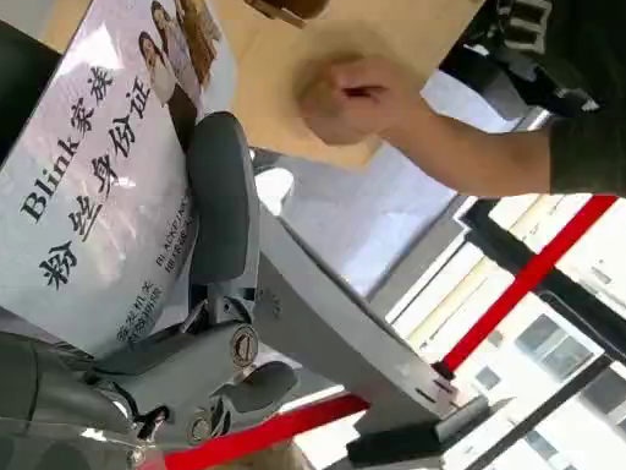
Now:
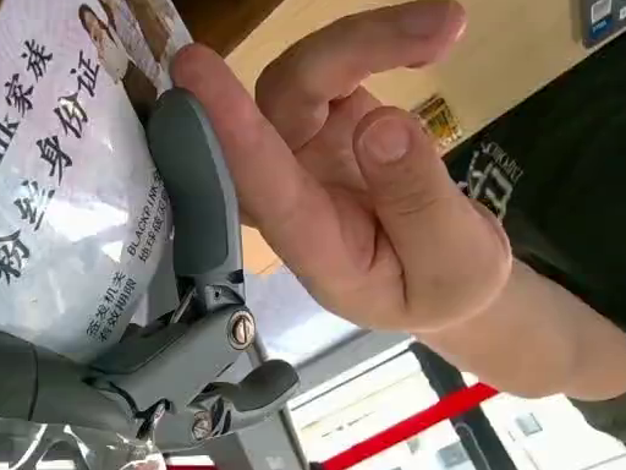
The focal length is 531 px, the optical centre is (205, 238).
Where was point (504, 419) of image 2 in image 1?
[584, 270]
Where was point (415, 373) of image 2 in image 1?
[480, 262]
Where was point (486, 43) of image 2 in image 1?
out of view
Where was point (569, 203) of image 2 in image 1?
out of view
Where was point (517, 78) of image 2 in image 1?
out of view
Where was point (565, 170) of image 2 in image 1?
out of view
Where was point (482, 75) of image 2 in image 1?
out of view
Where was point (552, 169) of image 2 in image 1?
out of view
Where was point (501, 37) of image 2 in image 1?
out of view
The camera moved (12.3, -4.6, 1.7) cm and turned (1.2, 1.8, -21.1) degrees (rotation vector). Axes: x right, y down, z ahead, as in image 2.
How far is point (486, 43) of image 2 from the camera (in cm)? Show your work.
Match in image 1: out of view, so can't triangulate
Depth by eye ≈ 44.4 cm
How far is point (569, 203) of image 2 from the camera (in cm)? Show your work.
Match in image 1: out of view, so can't triangulate
Depth by eye ≈ 71.2 cm
